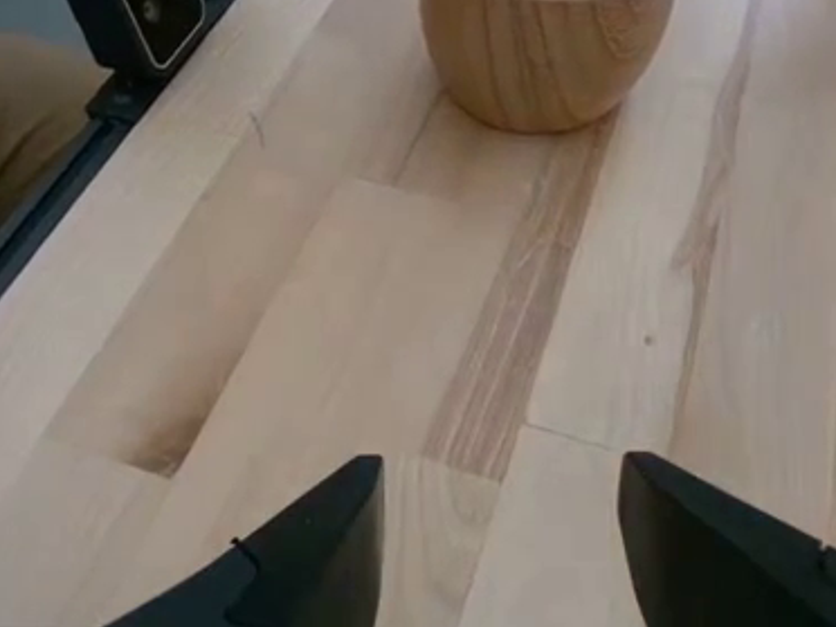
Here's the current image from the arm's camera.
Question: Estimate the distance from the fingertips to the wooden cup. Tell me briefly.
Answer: I estimate 18.6 centimeters.

